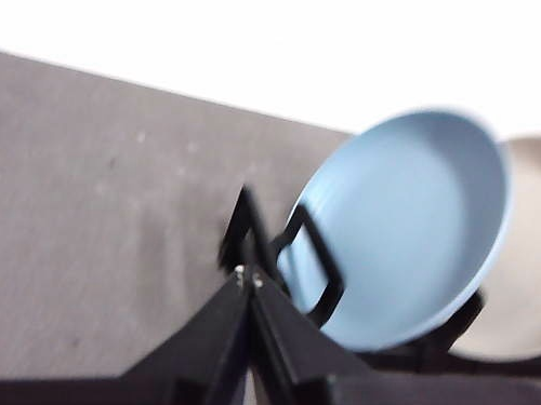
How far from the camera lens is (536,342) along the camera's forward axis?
36.8 cm

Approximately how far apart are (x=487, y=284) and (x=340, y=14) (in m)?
0.52

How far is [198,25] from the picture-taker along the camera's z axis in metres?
0.75

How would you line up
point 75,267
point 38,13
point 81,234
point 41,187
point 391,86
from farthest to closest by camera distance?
point 391,86, point 38,13, point 41,187, point 81,234, point 75,267

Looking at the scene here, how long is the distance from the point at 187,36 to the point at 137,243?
1.452 ft

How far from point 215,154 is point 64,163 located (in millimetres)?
199

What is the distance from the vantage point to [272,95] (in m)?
0.83

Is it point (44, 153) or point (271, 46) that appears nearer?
point (44, 153)

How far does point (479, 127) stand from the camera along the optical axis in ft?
1.20

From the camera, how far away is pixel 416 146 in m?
0.42

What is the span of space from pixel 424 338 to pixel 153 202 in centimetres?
27.9

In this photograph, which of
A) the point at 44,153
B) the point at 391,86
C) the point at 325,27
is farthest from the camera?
the point at 391,86

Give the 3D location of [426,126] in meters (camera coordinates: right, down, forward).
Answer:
(0.129, -0.063, 0.411)

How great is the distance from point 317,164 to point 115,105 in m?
0.30

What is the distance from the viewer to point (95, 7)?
0.71 m

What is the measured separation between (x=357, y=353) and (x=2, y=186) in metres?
0.34

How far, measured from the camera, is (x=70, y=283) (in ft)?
1.19

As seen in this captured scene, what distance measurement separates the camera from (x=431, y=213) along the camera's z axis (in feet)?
1.27

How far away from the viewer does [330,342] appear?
0.301ft

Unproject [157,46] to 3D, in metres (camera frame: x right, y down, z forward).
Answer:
(-0.177, -0.244, 0.754)

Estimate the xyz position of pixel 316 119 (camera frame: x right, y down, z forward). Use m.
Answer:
(0.082, -0.149, 0.875)

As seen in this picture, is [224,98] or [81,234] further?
[224,98]
